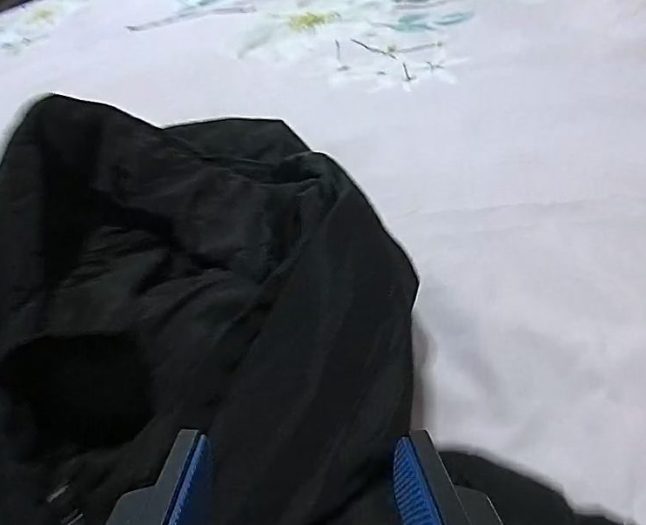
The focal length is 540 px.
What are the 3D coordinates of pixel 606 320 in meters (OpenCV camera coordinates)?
(0.128, 0.024, 0.217)

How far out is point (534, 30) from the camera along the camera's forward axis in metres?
0.387

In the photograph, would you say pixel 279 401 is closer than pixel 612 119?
Yes

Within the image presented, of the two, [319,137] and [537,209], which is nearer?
[537,209]

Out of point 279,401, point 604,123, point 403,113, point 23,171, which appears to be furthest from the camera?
point 403,113

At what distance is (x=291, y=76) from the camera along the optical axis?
0.409m

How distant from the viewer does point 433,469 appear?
9.7 centimetres

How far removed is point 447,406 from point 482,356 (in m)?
0.028

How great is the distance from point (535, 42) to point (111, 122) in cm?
31.7

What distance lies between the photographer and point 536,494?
169 mm

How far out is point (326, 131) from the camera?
349 millimetres

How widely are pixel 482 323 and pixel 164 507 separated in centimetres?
18.1

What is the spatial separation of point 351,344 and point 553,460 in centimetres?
9.6

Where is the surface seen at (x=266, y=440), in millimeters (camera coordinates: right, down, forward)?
(-18, 57, 165)

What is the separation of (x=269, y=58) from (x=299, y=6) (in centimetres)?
11.1

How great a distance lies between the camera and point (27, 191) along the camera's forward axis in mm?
258

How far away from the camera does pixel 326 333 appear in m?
0.176

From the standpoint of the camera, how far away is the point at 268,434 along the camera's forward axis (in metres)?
0.165

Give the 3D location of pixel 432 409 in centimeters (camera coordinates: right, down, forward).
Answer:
(4.6, 6.1, 21.4)

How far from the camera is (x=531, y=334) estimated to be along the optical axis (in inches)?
8.76

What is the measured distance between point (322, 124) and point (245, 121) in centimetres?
5.6

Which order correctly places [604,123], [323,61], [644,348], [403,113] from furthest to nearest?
[323,61], [403,113], [604,123], [644,348]

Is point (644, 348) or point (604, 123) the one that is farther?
point (604, 123)
